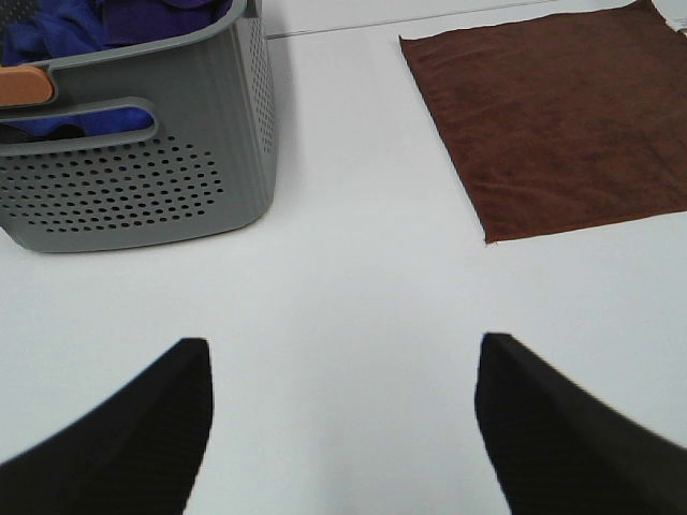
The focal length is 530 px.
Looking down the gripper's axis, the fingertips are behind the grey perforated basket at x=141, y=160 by 11 in.
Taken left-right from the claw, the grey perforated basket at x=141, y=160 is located 6 in to the left.
